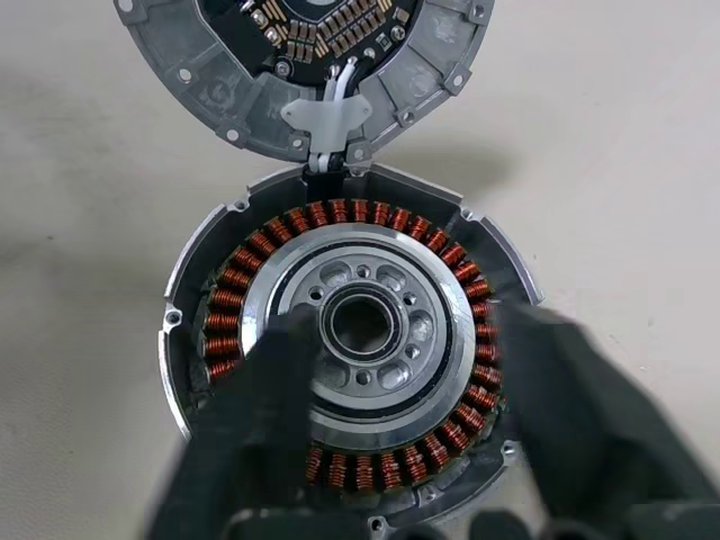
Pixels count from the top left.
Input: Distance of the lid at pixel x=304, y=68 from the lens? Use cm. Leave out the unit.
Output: 10.7
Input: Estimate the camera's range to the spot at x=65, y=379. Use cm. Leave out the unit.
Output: 12.0
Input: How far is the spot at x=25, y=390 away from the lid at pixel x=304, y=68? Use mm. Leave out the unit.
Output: 113
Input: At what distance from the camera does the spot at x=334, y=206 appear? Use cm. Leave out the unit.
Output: 12.3
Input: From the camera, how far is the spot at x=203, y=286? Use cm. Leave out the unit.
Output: 11.9
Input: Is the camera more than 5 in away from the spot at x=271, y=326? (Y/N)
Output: N
